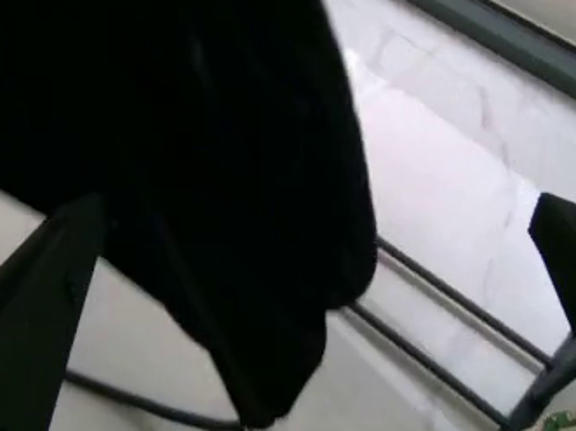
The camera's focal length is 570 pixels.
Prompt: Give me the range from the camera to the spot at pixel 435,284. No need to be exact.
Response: 105 centimetres

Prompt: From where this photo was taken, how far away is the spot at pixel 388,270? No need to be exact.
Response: 107 centimetres

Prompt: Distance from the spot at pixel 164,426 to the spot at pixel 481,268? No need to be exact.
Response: 65 centimetres

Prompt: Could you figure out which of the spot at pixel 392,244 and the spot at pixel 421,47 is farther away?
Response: the spot at pixel 421,47

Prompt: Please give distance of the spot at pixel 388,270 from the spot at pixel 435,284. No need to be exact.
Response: 9 centimetres

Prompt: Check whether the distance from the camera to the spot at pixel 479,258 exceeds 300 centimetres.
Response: no

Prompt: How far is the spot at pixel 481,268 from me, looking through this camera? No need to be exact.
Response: 106 centimetres

